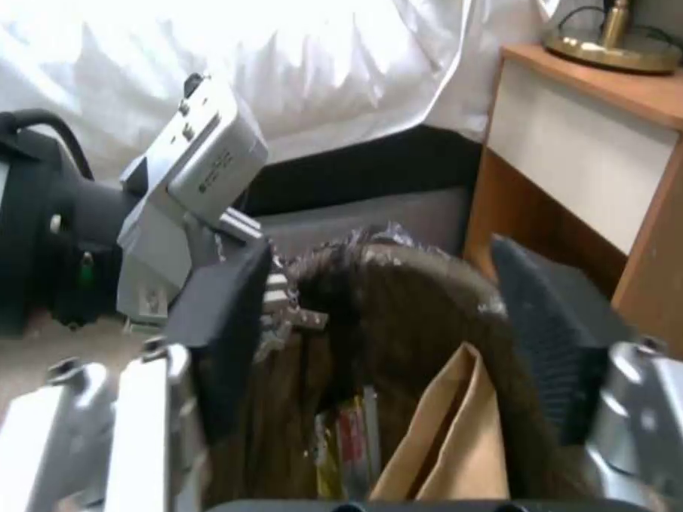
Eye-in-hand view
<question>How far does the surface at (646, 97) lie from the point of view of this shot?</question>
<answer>0.494 m</answer>
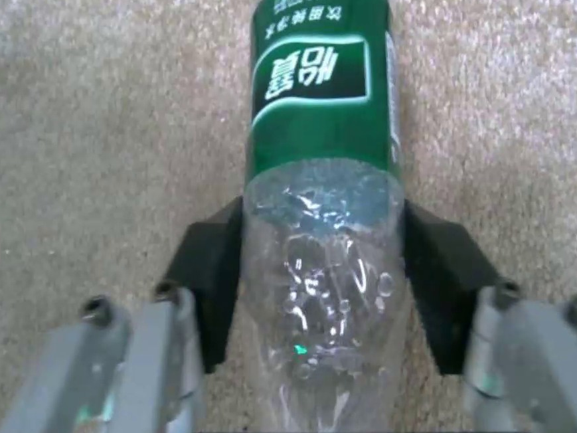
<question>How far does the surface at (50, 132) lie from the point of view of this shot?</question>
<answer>0.183 m</answer>
